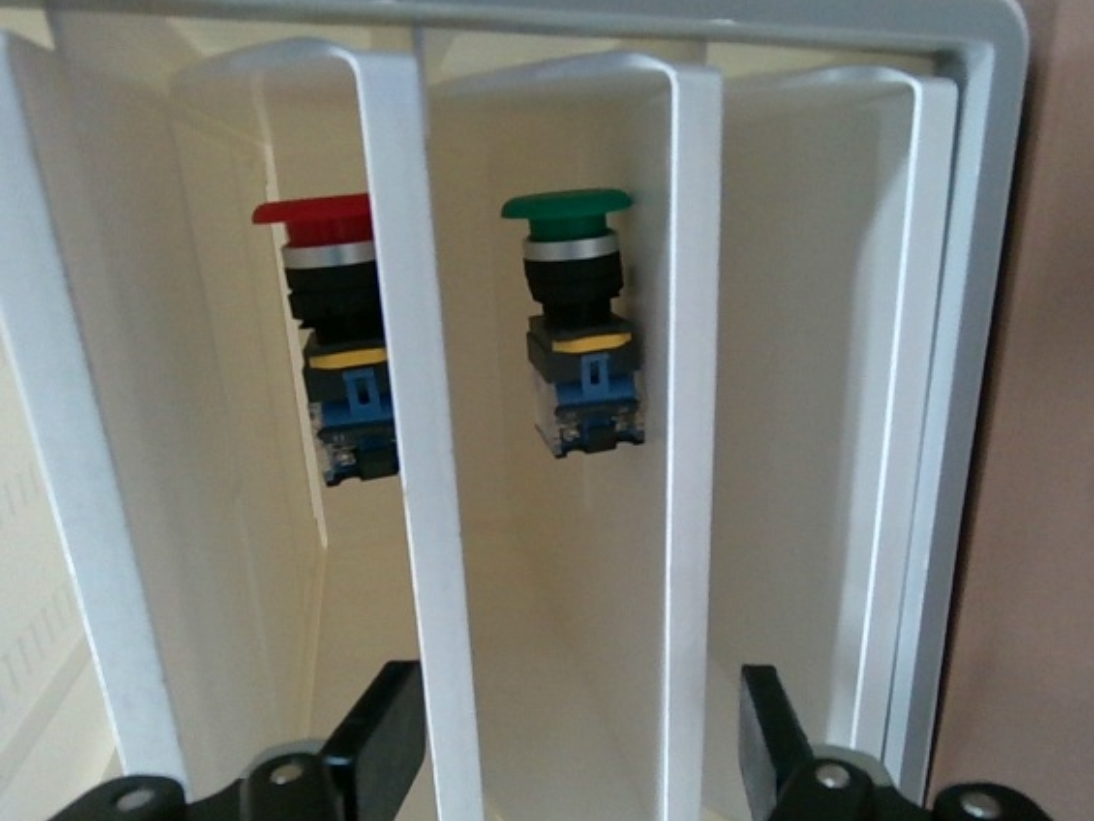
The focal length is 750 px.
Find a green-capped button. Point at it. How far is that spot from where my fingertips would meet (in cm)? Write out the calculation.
Where the fingertips would meet: at (578, 721), depth ≈ 16.4 cm
Green-capped button: at (562, 215), depth ≈ 21.4 cm
Forward = object depth − fingertip depth = 21.4 − 16.4 = 5.0 cm
Right of the fingertips ≈ -0.8 cm
Down from the fingertips ≈ -12.6 cm
Straight-line distance = √(forward² + right² + down²) = √(5.0² + (-0.8)² + (-12.6)²) = 13.6 cm
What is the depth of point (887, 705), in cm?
24.2
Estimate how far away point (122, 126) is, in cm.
17.5
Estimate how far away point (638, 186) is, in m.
0.209
